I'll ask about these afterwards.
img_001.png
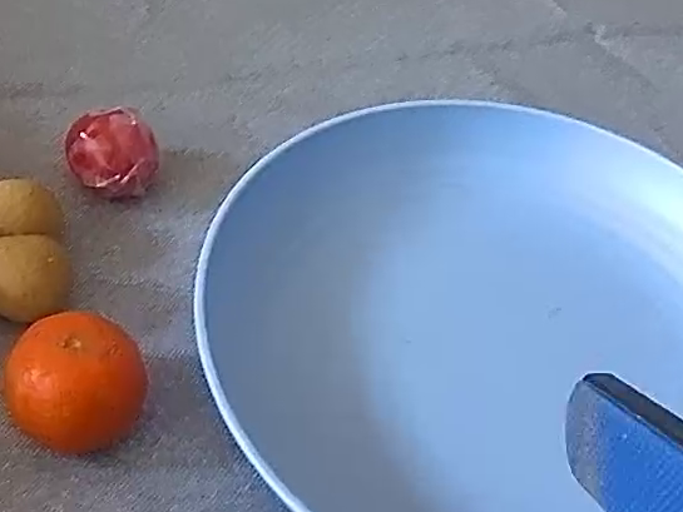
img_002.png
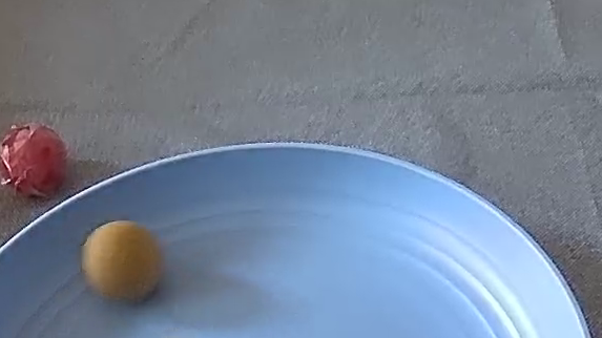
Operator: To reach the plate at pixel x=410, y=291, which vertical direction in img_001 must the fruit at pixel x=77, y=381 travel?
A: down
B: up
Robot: B
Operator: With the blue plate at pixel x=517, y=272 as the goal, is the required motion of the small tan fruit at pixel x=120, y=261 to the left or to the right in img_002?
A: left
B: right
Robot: B
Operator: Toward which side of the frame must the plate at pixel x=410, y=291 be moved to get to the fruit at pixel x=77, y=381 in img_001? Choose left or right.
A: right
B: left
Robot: B
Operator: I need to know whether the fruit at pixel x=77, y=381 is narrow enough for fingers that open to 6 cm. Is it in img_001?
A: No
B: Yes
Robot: B
